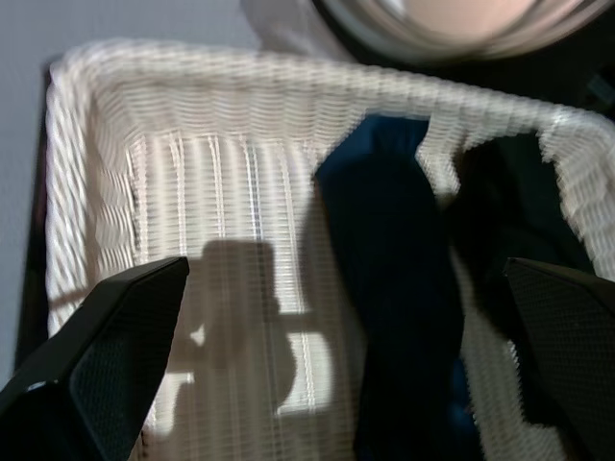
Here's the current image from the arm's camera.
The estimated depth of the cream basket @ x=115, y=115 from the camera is 22.5 cm.
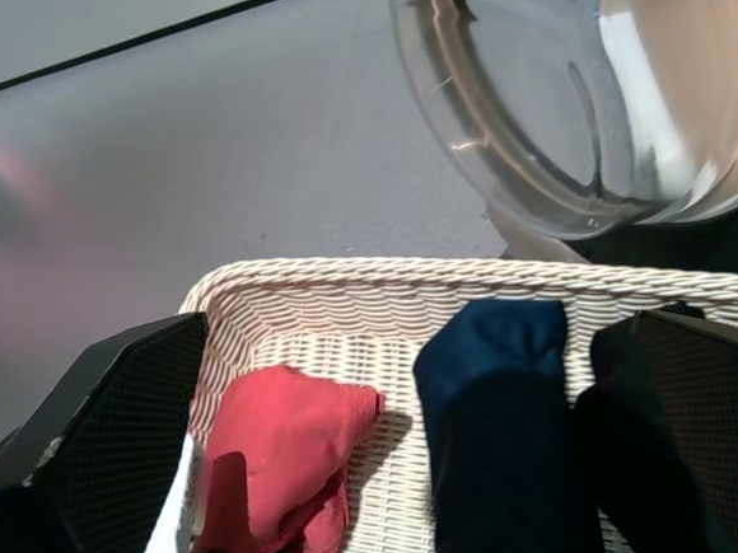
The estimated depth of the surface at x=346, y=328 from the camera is 36.5 cm.
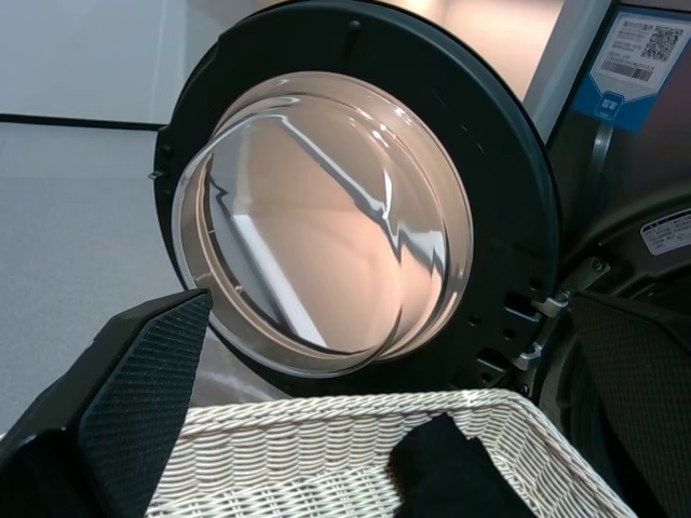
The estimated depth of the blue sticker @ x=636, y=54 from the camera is 30.4 cm.
